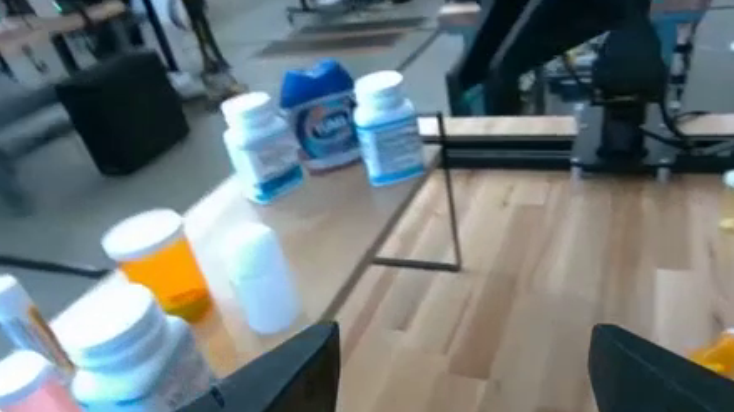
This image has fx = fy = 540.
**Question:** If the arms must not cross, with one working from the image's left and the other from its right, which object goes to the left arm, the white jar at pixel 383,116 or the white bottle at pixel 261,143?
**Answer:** the white bottle

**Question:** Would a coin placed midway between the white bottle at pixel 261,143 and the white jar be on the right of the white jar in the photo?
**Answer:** no

